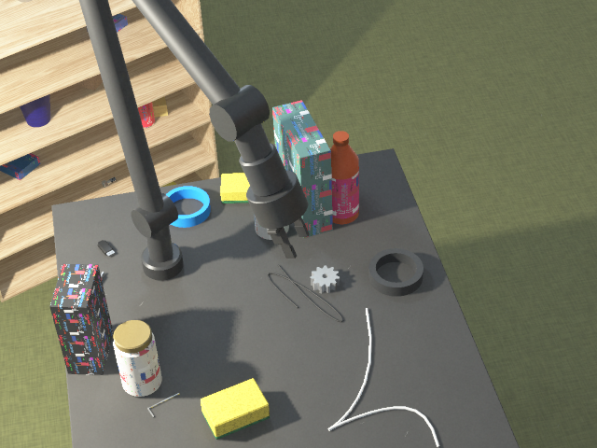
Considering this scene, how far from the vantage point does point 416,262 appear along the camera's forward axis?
2186mm

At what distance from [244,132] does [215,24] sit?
252.8cm

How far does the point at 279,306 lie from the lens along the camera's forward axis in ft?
7.06

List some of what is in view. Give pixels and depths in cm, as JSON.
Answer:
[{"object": "gear", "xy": [325, 279], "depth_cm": 217.0}, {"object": "sponge", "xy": [235, 409], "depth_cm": 194.0}]

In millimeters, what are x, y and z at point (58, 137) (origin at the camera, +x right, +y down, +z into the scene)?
(-610, -219, 2987)

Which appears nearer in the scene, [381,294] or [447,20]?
[381,294]

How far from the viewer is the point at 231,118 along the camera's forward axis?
1.64m

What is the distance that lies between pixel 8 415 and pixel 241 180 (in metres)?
1.00

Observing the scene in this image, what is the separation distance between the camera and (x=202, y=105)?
325.9cm

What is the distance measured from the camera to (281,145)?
2257 millimetres

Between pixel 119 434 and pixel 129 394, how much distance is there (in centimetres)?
8.4

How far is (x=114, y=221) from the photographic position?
7.651 feet

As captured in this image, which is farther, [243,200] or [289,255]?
[243,200]

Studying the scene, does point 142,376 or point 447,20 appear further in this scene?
point 447,20

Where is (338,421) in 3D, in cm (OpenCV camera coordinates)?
(6.6, 32.8, 195.6)

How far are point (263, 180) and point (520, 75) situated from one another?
2310 mm

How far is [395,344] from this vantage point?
207.6 cm

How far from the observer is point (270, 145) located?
1.71m
